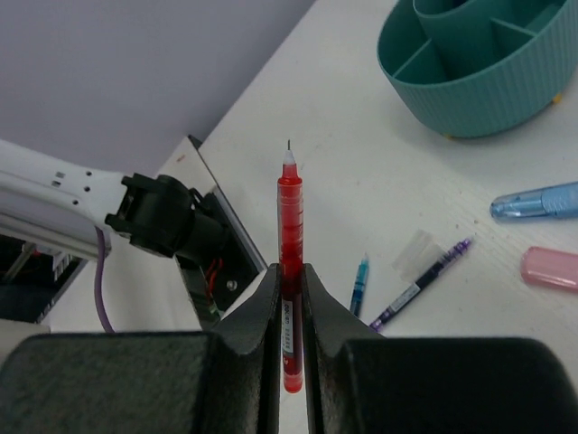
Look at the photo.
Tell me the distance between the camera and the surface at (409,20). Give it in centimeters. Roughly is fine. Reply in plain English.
By my estimate, the surface at (409,20) is 34 cm from the camera.
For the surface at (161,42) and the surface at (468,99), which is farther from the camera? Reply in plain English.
Ranking the surface at (161,42) and the surface at (468,99) by depth, the farther comes out as the surface at (161,42).
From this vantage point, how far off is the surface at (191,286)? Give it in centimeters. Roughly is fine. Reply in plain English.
Measured from the camera, the surface at (191,286) is 51 cm away.
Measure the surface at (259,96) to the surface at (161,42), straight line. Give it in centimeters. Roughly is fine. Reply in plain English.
distance from the surface at (259,96) to the surface at (161,42) is roughly 18 cm
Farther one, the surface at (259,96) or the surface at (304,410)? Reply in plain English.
Of the surface at (259,96) and the surface at (304,410), the more remote from the camera is the surface at (259,96).
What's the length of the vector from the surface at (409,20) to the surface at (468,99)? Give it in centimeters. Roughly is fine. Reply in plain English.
From the surface at (409,20) to the surface at (468,99) it is 12 cm.
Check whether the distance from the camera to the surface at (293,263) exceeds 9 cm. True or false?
true
